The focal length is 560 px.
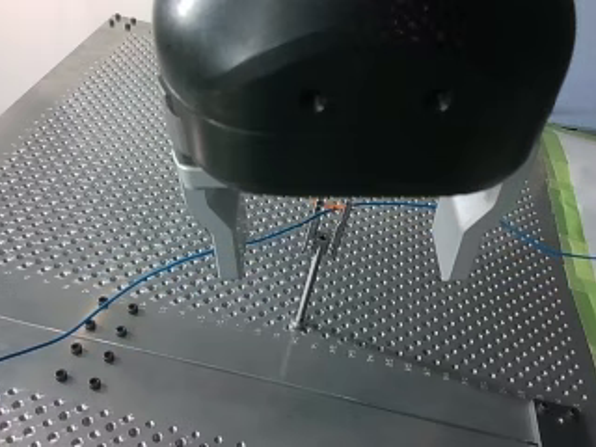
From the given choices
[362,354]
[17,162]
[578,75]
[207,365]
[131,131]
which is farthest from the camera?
[578,75]

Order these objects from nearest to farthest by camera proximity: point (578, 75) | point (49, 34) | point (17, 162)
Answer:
1. point (17, 162)
2. point (578, 75)
3. point (49, 34)

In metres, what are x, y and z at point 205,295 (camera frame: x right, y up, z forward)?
(-0.099, -0.077, 0.603)

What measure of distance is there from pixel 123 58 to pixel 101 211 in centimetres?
40.0

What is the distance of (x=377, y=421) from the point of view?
20.57 inches

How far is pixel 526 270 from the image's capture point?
2.404 feet

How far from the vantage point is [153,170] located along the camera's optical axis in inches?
29.51

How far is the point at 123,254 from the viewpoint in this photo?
2.052ft

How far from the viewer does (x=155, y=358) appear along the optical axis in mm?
531

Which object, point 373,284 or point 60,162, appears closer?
point 373,284

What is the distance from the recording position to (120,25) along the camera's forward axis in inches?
41.73

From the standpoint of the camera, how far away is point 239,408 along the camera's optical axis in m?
0.51

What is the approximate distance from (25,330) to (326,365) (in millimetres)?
288

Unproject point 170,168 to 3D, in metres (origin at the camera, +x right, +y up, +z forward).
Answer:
(-0.170, 0.073, 0.758)

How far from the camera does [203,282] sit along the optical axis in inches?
24.27

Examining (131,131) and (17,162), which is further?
(131,131)

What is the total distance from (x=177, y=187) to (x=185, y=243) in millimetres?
105

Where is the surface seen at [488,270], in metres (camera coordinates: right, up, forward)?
(0.243, -0.061, 0.719)

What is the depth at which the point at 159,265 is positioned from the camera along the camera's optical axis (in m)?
0.62

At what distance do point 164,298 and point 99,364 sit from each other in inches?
3.84

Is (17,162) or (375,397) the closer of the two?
(375,397)

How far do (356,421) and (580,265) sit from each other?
427 millimetres

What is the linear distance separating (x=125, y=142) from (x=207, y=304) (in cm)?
31.0
